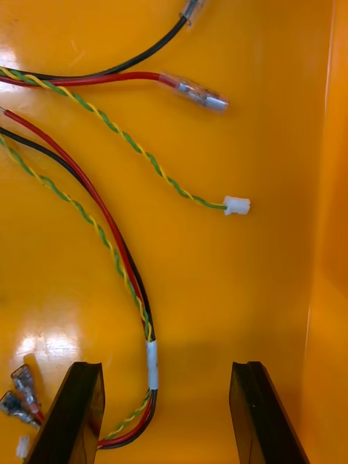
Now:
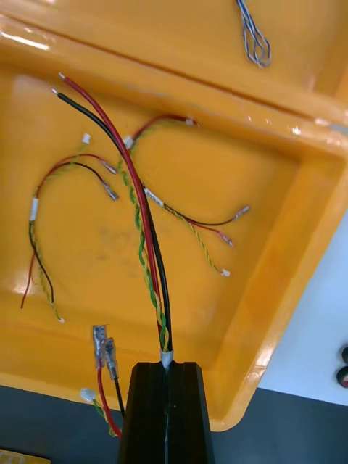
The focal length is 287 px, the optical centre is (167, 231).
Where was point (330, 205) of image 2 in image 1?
out of view
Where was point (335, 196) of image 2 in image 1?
out of view
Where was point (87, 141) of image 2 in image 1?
out of view
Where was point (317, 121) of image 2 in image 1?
out of view
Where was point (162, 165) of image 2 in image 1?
out of view
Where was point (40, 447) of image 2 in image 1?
out of view
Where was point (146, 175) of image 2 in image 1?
out of view
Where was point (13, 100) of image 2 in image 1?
out of view
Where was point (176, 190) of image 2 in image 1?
out of view
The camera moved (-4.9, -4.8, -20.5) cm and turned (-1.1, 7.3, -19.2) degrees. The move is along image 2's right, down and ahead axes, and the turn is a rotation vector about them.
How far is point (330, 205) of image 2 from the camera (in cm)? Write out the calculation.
Same point in image 1: out of view, so can't triangulate
Depth by eye ~ 22.3 cm
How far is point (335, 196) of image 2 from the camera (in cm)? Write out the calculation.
Same point in image 1: out of view, so can't triangulate
Depth by eye ~ 22.1 cm
